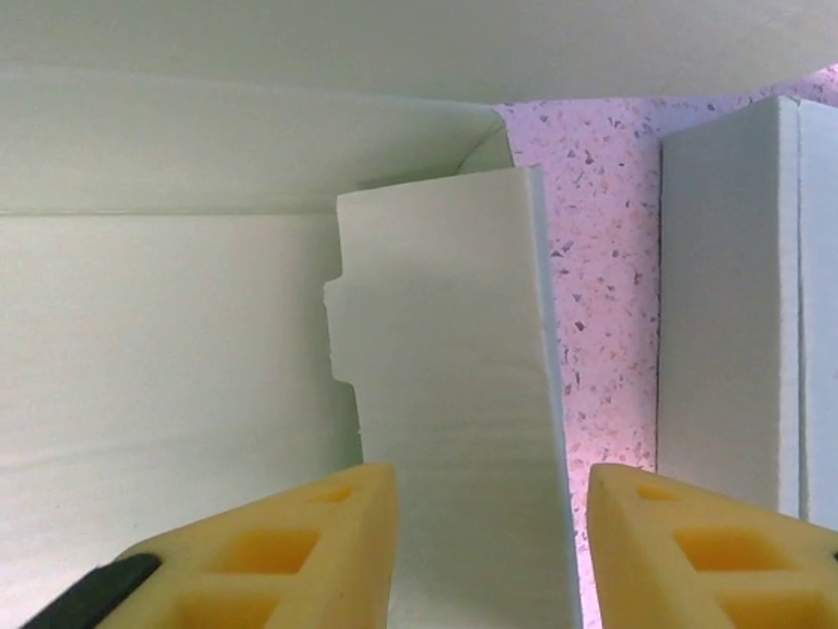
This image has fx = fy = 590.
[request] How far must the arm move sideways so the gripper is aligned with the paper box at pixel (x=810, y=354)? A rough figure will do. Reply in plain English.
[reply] 3in right to line up with the paper box at pixel (x=810, y=354).
